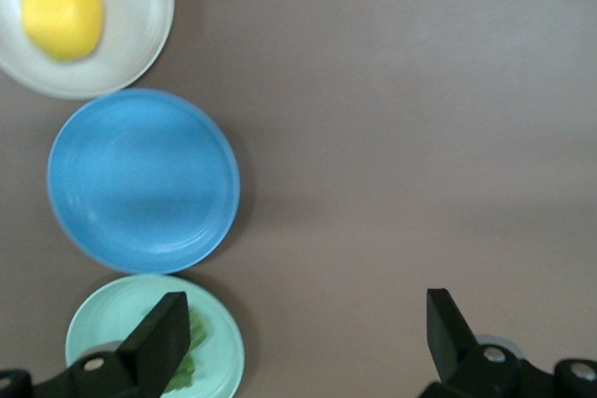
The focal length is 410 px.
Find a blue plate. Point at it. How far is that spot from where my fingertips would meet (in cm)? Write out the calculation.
Where the fingertips would meet: pixel (309, 295), depth ≈ 16.4 cm
Blue plate: pixel (142, 178), depth ≈ 43.8 cm
Ahead = object depth - fingertip depth = 43.8 - 16.4 = 27.4 cm
Right of the fingertips ≈ -19.9 cm
Down from the fingertips ≈ -2.7 cm
Distance = sqrt(ahead^2 + right^2 + down^2) = sqrt(27.4^2 + (-19.9)^2 + (-2.7)^2) = 34.0 cm
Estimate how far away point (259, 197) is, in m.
0.446
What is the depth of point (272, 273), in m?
0.461
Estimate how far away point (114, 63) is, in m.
0.417
